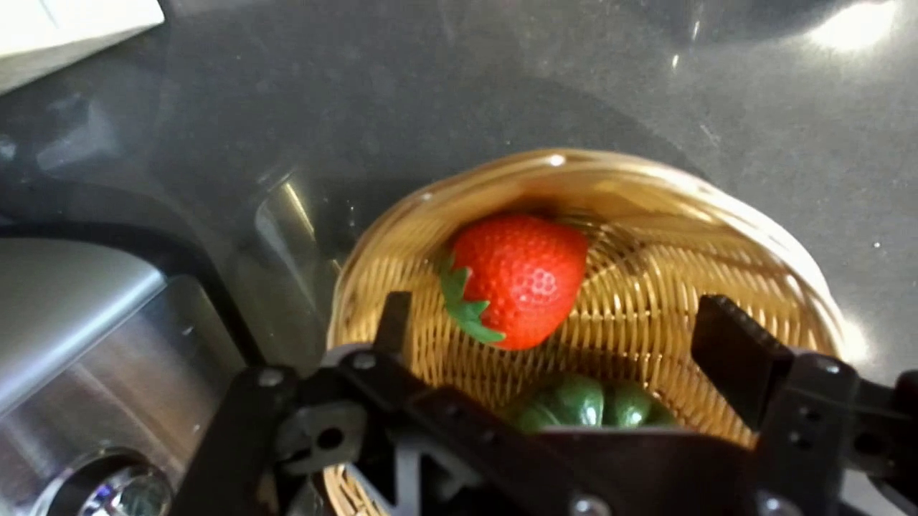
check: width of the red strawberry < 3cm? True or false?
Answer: False
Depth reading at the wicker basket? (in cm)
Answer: It's 16.9cm away.
